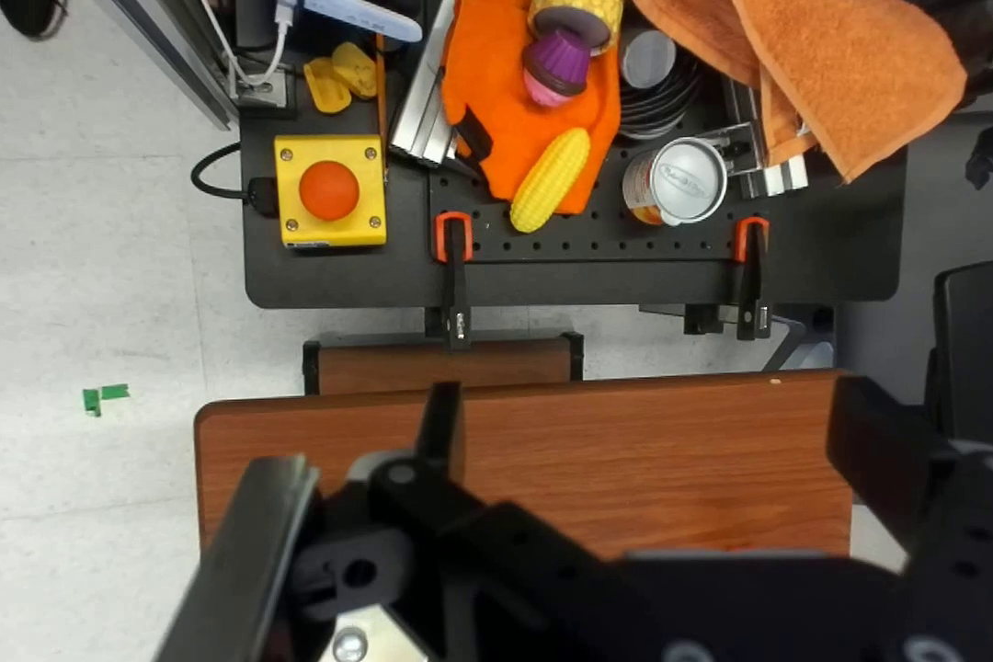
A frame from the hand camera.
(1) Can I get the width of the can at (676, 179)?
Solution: 0.085 m
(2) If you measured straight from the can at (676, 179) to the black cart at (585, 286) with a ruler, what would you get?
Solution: 0.120 m
